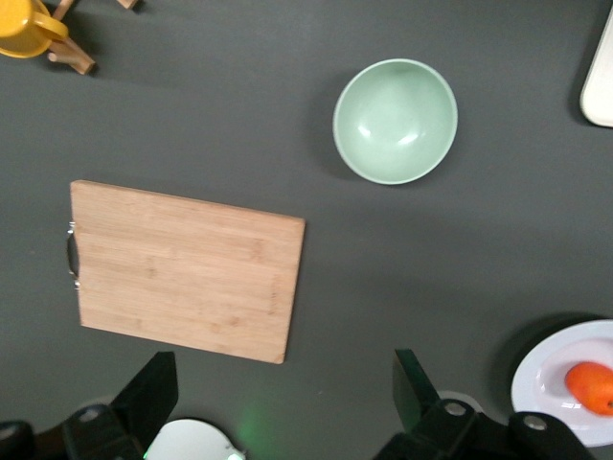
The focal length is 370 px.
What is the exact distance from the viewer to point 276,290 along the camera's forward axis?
538 millimetres

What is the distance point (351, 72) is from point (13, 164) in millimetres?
487

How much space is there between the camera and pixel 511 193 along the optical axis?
18.75 inches

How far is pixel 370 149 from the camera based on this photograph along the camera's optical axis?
458 millimetres

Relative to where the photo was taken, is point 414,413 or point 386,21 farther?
point 386,21

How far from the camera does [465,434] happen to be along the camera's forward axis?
0.09 meters

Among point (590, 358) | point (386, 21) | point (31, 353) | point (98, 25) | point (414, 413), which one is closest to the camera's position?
point (414, 413)

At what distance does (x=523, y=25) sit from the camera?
0.41m

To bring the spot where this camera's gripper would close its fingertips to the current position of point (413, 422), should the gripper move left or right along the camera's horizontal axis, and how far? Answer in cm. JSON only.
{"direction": "right", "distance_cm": 4.4}

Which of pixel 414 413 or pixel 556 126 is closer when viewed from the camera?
pixel 414 413

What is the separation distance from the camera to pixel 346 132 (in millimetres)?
443

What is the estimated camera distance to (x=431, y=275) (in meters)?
0.52

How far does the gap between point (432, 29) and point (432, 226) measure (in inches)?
9.44

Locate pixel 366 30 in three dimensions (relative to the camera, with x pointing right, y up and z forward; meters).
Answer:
(0.067, 0.239, 0.432)

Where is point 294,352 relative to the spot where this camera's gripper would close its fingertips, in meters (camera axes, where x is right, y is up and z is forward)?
(-0.013, -0.124, 0.422)

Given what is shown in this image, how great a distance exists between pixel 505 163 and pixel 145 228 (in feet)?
1.61

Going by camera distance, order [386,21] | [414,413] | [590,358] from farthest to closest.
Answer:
[590,358] > [386,21] > [414,413]

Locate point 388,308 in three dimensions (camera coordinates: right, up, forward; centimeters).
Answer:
(11.6, -10.9, 54.6)

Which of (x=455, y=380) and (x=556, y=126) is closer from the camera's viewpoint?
(x=556, y=126)

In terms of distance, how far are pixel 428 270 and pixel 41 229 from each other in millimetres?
575

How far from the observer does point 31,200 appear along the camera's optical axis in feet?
1.77

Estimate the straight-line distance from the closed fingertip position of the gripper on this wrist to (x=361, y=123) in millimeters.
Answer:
358

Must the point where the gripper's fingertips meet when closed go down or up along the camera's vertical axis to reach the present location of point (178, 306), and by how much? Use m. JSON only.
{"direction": "down", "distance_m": 0.048}

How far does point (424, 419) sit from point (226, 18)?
1.564 feet

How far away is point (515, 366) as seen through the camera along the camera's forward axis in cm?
55.9

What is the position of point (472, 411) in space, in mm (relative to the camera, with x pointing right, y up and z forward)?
(46, -50, 104)

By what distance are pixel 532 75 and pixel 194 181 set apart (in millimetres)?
440
